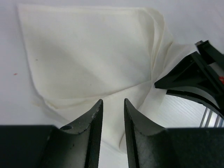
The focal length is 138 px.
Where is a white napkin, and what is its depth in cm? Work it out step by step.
Location: (87, 52)
Opposite edges: (105, 142), (109, 7)
Span in pixels = √((109 - 105)² + (142 - 7)²) = 135 px
Real span ≈ 22.7 cm
Distance from the camera = focal length × real span / span in pixels = 138 × 22.7 / 135 = 23.2 cm
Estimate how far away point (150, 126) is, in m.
0.078
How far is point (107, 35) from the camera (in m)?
0.232
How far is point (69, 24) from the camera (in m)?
0.206
